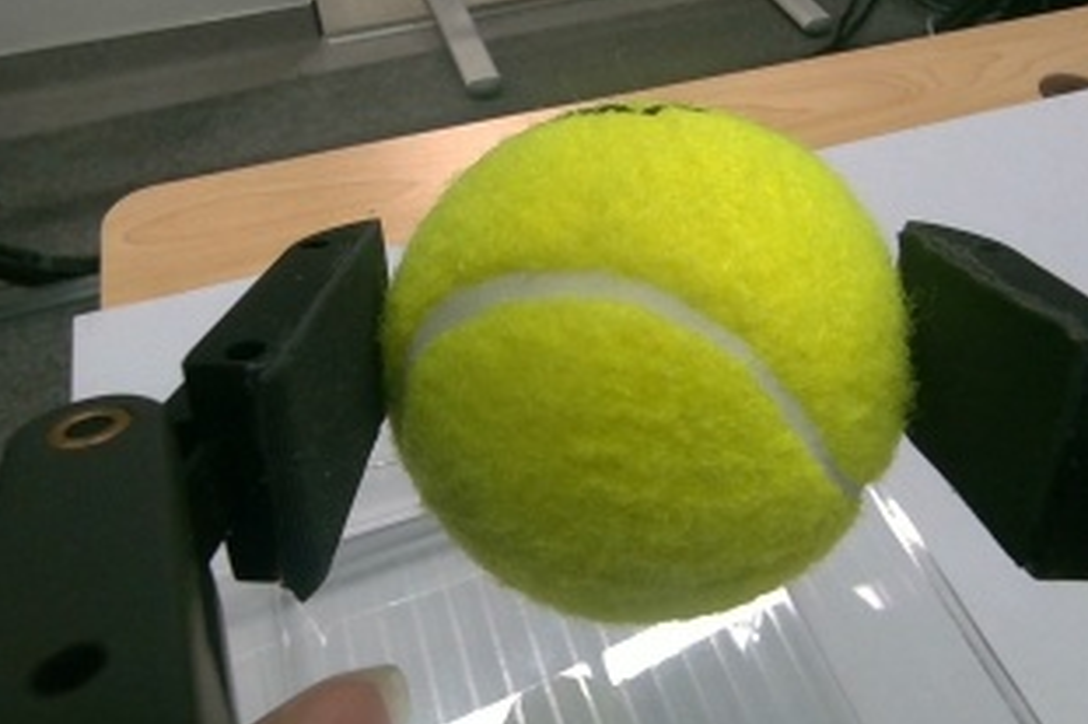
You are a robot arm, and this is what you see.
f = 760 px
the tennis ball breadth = 0.055m
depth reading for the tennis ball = 0.066m
